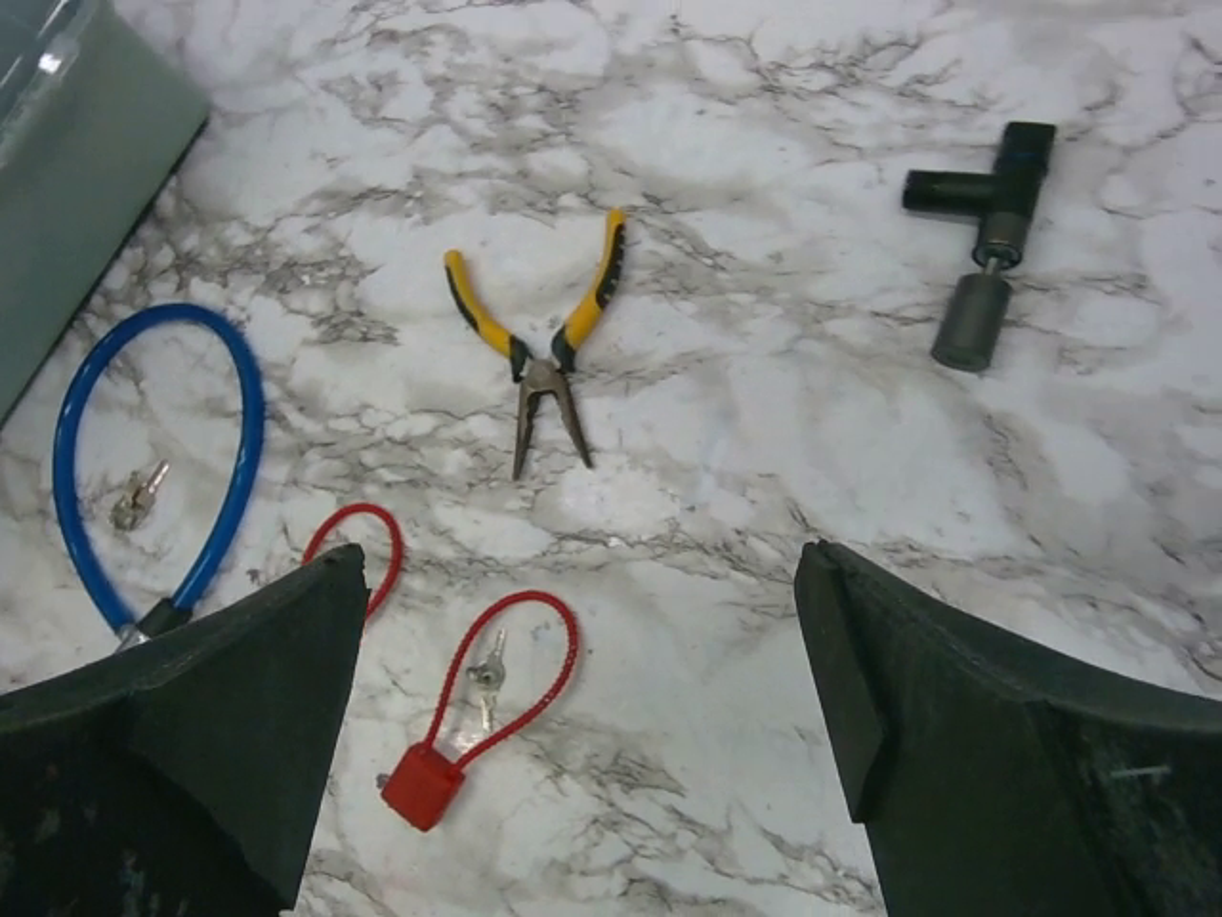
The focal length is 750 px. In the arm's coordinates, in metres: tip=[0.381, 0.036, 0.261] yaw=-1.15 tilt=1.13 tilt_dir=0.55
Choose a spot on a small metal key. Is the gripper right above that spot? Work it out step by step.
Small metal key: at (485, 673)
Where the gripper would land: (738, 613)
Gap right in the picture ≈ -0.140 m
Gap up in the picture ≈ -0.028 m
Picture right, in the arm's axes = (cos(yaw), sin(yaw)) = (cos(-1.15), sin(-1.15)) = (0.408, -0.913)
Picture up, in the arm's axes = (-sin(yaw), cos(yaw)) = (0.913, 0.408)
Move = gap right × picture right + gap up × picture up = -0.140 × (0.408, -0.913) + (-0.028) × (0.913, 0.408) = (-0.083, 0.116) m
Goal = tip + move = (0.381, 0.036) + (-0.083, 0.116) = (0.298, 0.152) m
Length of the move = √((-0.083)² + 0.116²) = 0.143 m
Lined up (within 0.02 m)? 0.143 ≥ 0.02, so no
